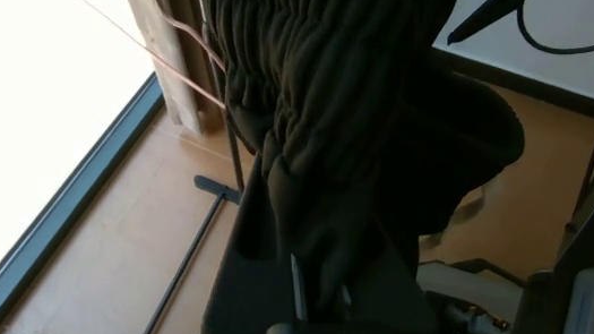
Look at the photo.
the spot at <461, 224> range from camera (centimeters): 132
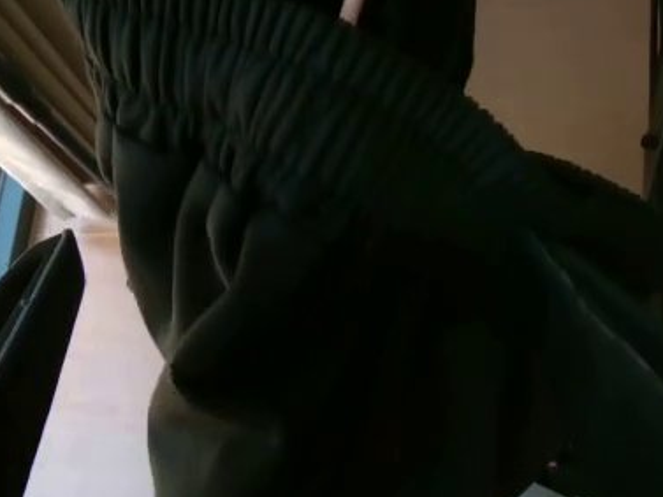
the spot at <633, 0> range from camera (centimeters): 143
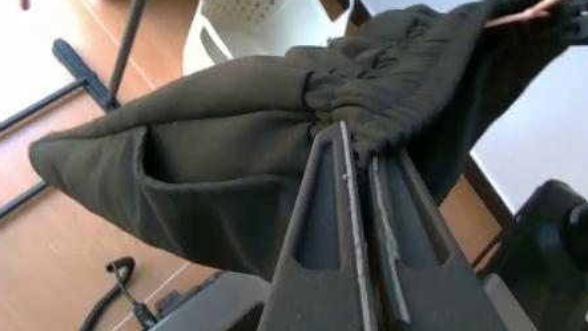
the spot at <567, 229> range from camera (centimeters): 53
